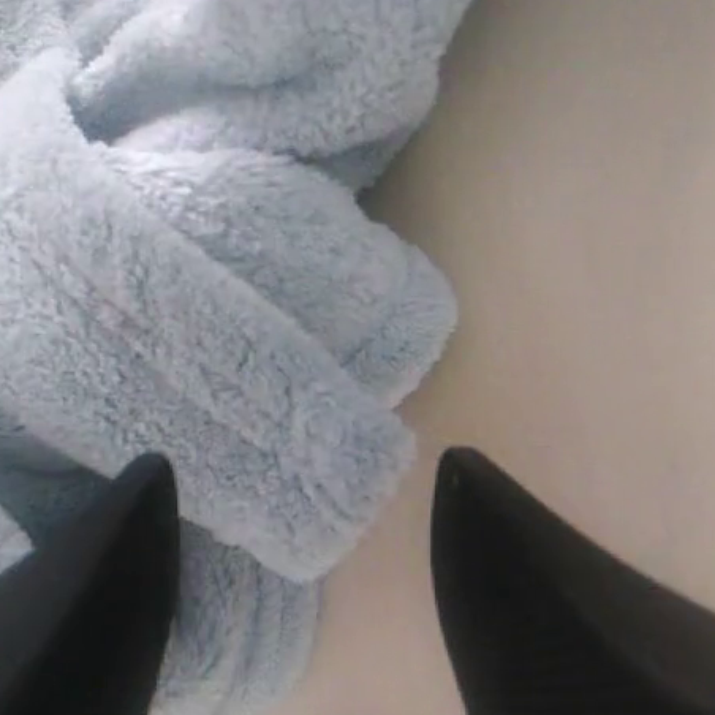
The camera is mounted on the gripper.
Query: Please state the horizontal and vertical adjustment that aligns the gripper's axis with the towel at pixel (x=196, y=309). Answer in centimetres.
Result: Left by 2.2 cm and up by 2.5 cm.
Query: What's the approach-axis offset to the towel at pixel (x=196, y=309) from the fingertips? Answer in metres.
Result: 0.038 m.
